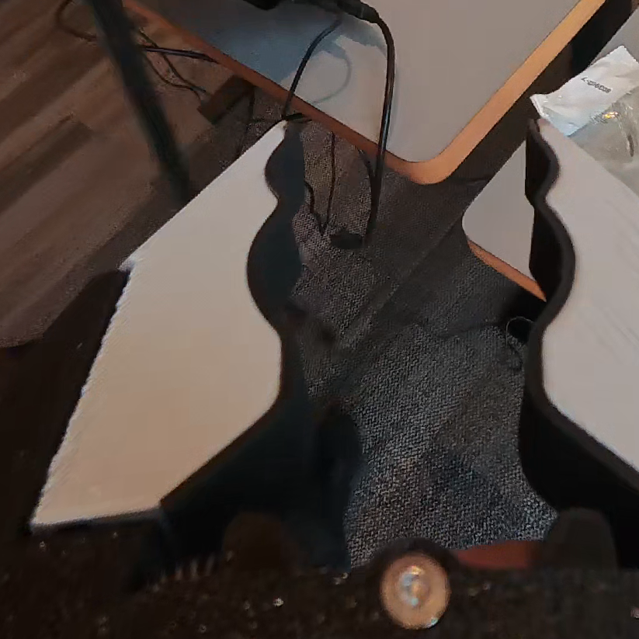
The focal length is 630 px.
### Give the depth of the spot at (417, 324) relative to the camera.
Roughly 1241 millimetres.

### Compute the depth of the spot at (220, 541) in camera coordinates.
Roughly 75 millimetres.

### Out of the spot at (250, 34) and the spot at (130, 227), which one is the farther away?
The spot at (130, 227).

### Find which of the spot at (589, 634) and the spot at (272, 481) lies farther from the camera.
The spot at (272, 481).

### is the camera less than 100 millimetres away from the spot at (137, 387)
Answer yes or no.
Yes.

